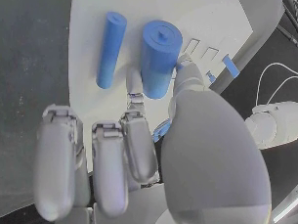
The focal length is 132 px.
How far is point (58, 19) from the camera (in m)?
0.060
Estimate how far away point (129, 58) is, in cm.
12.3
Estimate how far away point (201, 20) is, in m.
0.142
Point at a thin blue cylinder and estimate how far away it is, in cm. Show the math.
Location: (111, 50)
Endpoints: (104, 88), (117, 12)
Span in pixels = √((117 - 104)² + (88 - 12)²) = 77 px
Physical span ≈ 5.0 cm
Distance = focal length · physical span / span in pixels = 132 · 5.0 / 77 = 8.6 cm
